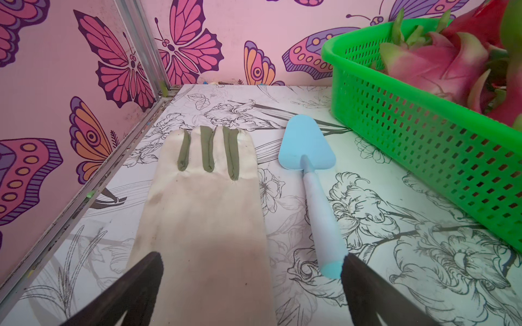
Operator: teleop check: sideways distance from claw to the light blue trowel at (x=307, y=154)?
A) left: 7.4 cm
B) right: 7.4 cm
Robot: B
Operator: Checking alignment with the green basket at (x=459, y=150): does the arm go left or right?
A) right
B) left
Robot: A
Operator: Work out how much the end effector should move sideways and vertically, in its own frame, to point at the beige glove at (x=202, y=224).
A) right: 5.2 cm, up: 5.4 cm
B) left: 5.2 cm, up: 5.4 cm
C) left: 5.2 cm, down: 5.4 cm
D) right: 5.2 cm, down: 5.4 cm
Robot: C
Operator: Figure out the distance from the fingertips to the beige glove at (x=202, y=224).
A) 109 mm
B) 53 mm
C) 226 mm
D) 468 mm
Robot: A
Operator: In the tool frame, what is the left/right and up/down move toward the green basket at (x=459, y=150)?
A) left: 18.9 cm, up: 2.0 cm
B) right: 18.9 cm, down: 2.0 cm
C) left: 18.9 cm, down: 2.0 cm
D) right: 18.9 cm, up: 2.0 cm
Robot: D
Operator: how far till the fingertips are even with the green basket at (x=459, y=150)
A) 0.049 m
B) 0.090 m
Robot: B
